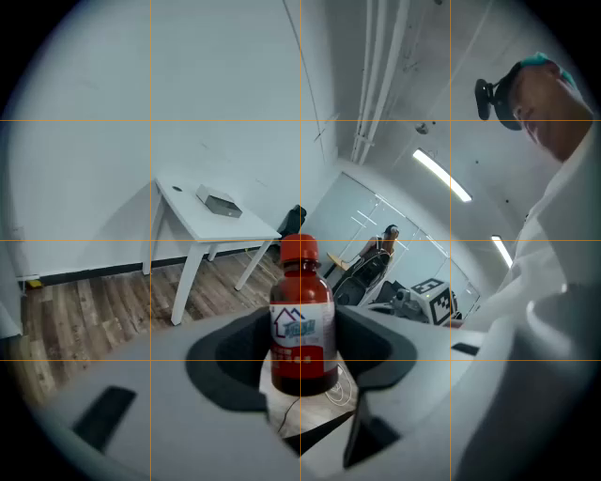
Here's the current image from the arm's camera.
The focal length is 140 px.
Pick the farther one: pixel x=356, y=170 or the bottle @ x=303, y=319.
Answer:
pixel x=356, y=170
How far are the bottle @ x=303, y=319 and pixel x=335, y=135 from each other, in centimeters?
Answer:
~261.1 cm
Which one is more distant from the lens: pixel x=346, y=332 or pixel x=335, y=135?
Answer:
pixel x=335, y=135
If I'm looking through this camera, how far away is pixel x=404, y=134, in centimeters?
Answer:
~163.4 cm
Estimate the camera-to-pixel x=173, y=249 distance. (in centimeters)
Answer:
~92.9 cm
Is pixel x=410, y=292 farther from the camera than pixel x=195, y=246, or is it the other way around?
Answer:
pixel x=195, y=246
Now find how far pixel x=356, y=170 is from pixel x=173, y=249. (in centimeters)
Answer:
~316.4 cm
